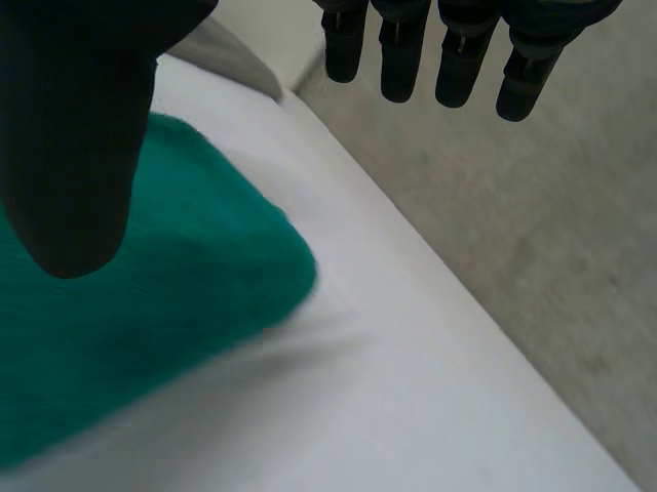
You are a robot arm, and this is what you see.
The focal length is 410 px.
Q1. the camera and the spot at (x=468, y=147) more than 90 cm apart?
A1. no

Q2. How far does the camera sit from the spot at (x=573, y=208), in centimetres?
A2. 60 cm from the camera.

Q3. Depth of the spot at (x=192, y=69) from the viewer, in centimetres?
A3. Somewhere near 56 cm.

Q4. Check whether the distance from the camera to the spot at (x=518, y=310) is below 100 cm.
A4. yes

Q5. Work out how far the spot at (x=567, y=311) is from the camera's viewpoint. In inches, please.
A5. Approximately 23 in.

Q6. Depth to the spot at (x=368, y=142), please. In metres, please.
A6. I'd say 0.81 m.

